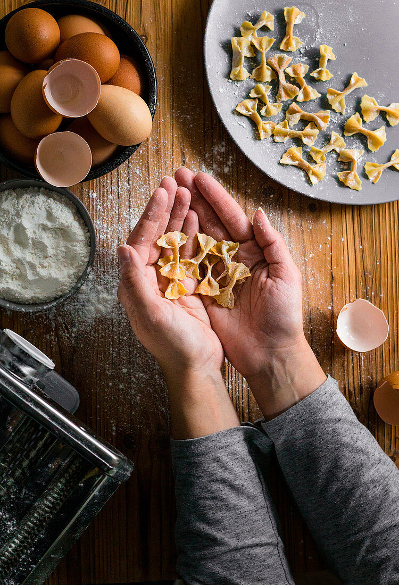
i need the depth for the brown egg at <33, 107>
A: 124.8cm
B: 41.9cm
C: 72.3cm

B

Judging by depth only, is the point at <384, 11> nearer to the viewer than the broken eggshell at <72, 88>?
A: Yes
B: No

B

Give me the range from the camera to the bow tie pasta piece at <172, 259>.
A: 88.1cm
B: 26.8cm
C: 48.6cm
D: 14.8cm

C

